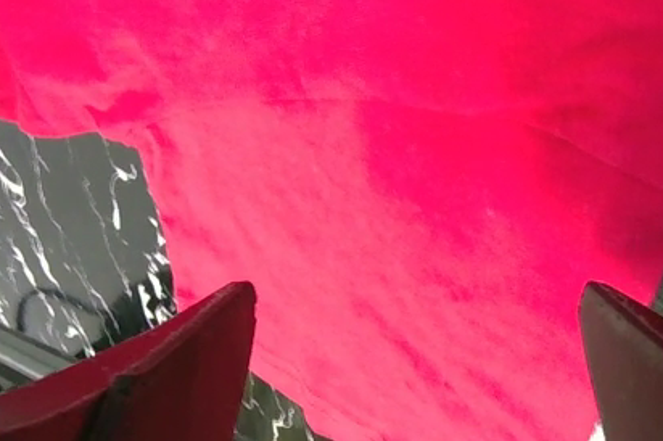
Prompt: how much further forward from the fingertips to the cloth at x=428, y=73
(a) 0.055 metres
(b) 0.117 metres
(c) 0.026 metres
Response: a

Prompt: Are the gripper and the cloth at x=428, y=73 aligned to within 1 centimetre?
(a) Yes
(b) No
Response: b

